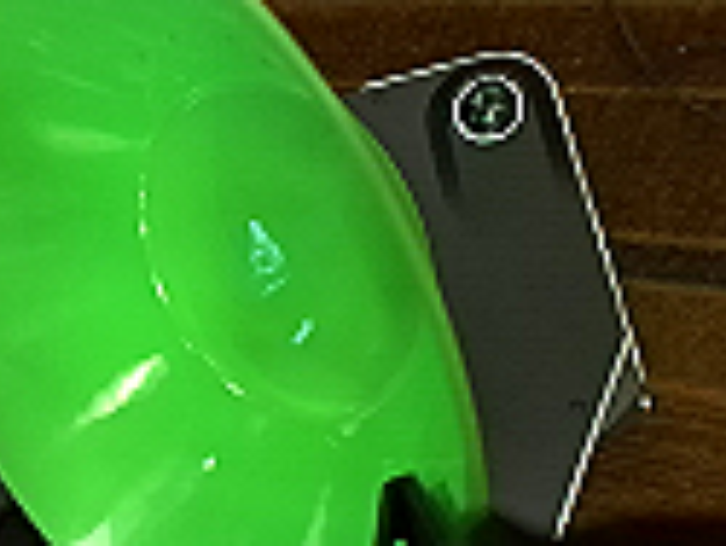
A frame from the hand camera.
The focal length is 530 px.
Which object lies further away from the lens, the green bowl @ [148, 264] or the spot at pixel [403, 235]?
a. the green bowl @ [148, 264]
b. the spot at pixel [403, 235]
a
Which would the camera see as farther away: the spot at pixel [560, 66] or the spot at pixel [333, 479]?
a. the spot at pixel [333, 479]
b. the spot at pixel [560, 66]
b
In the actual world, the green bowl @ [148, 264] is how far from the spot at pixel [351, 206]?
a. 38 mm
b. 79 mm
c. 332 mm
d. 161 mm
b
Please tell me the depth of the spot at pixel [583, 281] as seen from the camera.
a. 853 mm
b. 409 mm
b
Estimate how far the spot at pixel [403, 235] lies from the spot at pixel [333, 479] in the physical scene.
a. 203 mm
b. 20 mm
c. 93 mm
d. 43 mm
c
